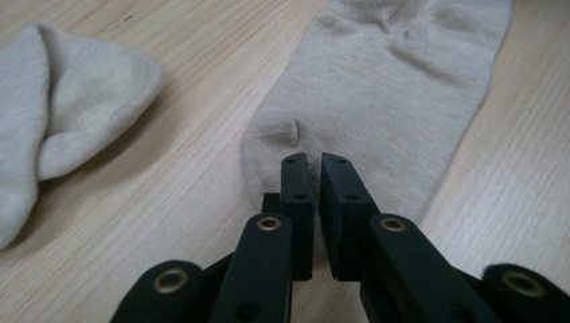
Question: How far back from the lens is point 222,125 (cm)? Roughly is fine.
Answer: 13

Question: Camera-to-point 237,38 range (cm)? Roughly is fine.
Answer: 15

Question: Point 328,234 is less than 6 centimetres from camera, true? (yes/no)
Answer: No

Question: Check the photo: how much farther is point 261,156 than point 234,271 (cm)? Roughly is fine.
Answer: 5

Question: What distance is point 351,249 from the camera at (cm)? Roughly is fine.
Answer: 8

Question: Now find how far point 328,234 is from point 128,250. I need it in cm. Roughly is fine.
Answer: 8

Question: Depth reading at point 128,250 (cm)? Roughly is fine.
Answer: 11

